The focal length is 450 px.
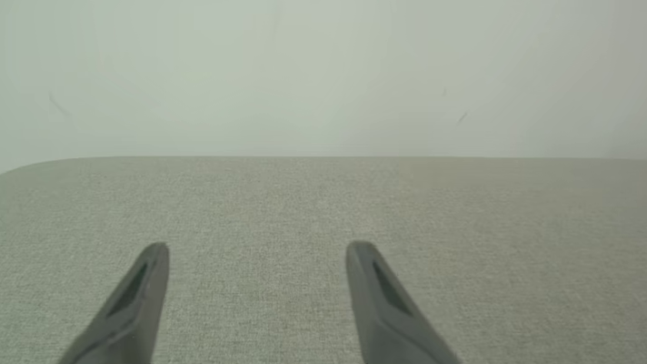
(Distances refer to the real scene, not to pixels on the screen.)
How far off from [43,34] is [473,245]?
612 millimetres

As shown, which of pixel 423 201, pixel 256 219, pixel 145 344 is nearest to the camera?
pixel 145 344

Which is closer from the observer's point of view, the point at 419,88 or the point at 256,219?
the point at 256,219

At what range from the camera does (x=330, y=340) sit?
24.3 centimetres

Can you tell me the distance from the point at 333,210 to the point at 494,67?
0.421 m

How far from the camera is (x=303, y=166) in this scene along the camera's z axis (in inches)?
18.46

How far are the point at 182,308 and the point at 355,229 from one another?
14.8 centimetres

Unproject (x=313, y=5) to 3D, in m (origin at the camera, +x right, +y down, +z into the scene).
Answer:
(-0.015, -0.231, 0.621)

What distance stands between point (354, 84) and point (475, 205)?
32.3cm

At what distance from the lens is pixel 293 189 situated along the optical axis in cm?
40.9

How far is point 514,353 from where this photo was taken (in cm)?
24.7

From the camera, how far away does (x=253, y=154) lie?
0.687m

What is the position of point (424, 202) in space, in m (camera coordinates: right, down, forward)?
(0.085, 0.018, 0.396)

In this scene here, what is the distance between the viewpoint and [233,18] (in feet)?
2.017

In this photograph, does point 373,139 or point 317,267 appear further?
point 373,139

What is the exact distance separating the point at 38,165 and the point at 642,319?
0.582 meters

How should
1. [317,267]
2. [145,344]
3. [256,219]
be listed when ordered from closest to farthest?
[145,344]
[317,267]
[256,219]

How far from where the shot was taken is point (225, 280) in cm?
28.1

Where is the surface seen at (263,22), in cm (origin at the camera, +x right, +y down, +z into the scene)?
(-8.1, -21.3, 62.1)

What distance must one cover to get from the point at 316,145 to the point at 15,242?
1.491 feet

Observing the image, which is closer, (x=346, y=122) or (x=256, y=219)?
(x=256, y=219)

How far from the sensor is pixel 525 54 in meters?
0.677

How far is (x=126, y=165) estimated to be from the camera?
47.1 centimetres
